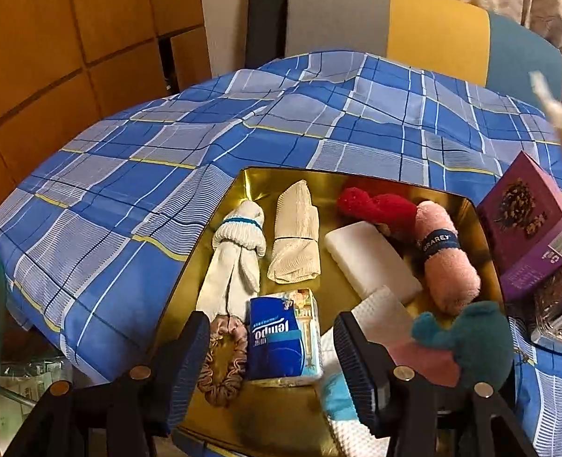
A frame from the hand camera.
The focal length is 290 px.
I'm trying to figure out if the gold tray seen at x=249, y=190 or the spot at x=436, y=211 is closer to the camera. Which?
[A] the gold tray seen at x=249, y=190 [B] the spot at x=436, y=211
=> B
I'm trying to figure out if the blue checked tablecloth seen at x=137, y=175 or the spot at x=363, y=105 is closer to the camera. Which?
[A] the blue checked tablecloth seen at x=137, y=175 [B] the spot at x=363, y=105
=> A
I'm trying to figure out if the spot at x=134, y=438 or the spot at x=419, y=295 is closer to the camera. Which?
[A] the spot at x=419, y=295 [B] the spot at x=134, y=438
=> B
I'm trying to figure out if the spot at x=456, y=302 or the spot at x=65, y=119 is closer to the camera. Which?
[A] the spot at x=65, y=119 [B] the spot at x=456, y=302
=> B
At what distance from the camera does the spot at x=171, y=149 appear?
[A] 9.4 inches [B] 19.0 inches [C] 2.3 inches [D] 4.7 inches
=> B
